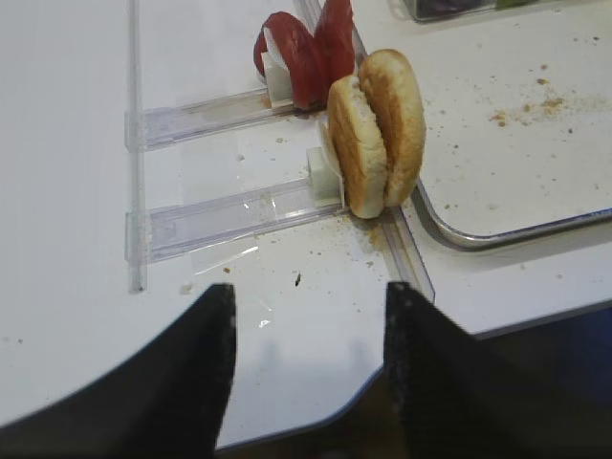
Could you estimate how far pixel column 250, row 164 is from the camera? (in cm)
35.5 centimetres
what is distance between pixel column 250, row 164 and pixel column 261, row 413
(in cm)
17.5 centimetres
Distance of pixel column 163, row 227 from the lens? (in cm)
33.0 centimetres
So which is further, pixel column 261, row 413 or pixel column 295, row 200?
Pixel column 295, row 200
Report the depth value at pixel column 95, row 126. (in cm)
39.0 centimetres
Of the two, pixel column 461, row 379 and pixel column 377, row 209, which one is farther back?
Pixel column 377, row 209
